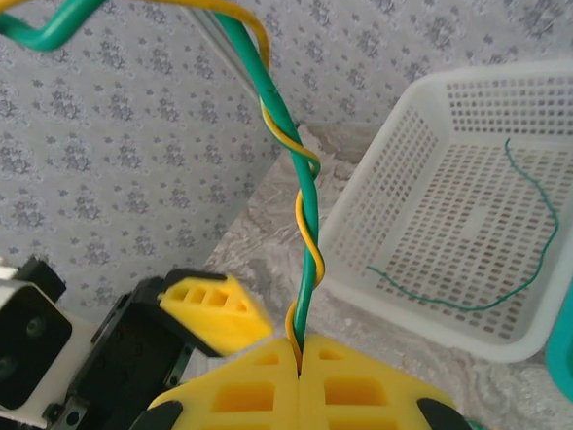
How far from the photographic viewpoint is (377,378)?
0.231 feet

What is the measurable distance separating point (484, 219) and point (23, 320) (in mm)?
481

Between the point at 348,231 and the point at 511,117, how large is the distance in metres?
0.264

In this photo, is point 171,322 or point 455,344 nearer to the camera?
point 171,322

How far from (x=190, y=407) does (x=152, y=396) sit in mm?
177

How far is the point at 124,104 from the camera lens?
672mm

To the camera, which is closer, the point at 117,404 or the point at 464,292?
the point at 117,404

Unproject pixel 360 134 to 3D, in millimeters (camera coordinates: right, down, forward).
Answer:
(141, -153, 721)

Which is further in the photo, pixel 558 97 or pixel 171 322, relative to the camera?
pixel 558 97

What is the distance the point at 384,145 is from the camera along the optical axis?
0.522 metres

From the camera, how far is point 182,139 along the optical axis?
2.478ft

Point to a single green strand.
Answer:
(515, 292)

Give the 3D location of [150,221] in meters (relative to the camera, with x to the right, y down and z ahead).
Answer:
(-0.266, 0.012, 0.746)

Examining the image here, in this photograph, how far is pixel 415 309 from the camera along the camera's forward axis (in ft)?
1.511

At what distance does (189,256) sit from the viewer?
0.818 metres

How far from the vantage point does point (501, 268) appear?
429 millimetres

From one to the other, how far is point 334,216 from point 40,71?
50.1cm

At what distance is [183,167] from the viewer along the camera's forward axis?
2.522 ft
